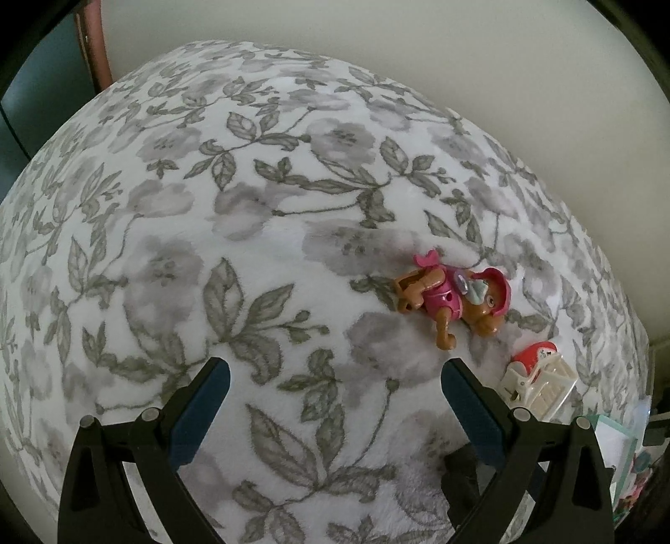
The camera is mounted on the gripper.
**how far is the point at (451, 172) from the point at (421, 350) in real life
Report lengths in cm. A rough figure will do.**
17 cm

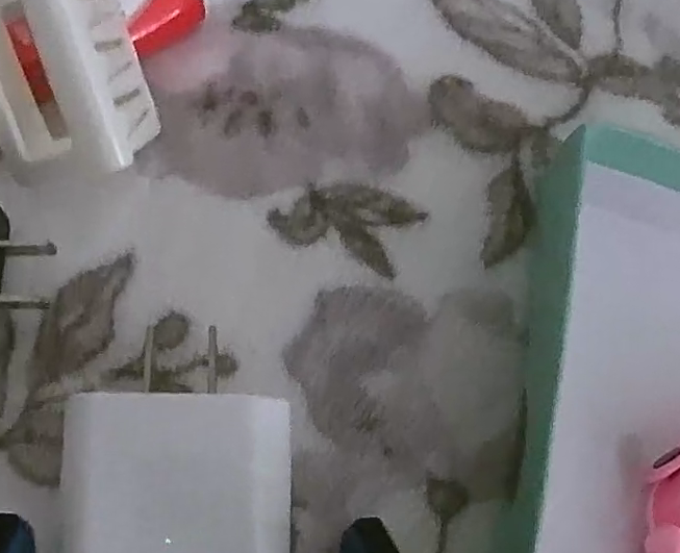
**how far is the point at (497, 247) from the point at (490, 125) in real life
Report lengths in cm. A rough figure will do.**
3 cm

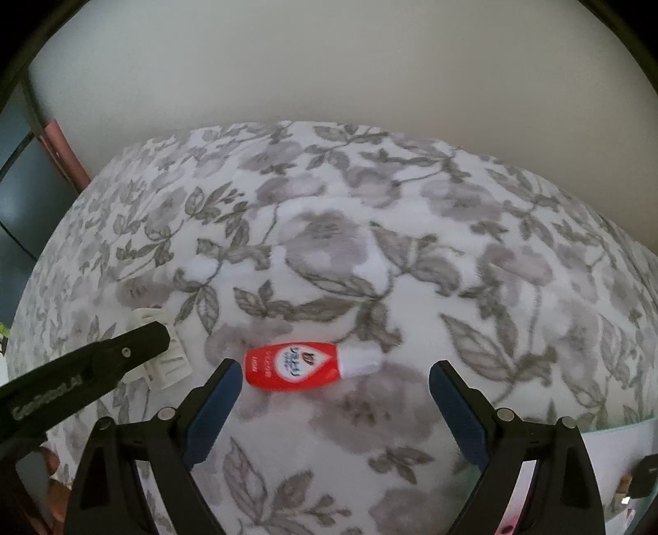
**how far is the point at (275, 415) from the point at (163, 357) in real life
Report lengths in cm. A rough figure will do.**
8 cm

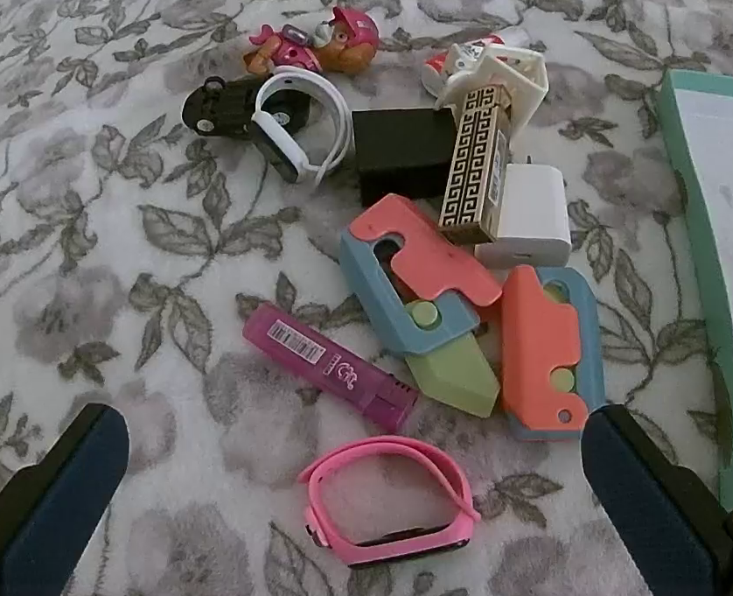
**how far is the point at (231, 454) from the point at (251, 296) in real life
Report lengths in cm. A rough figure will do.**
7 cm

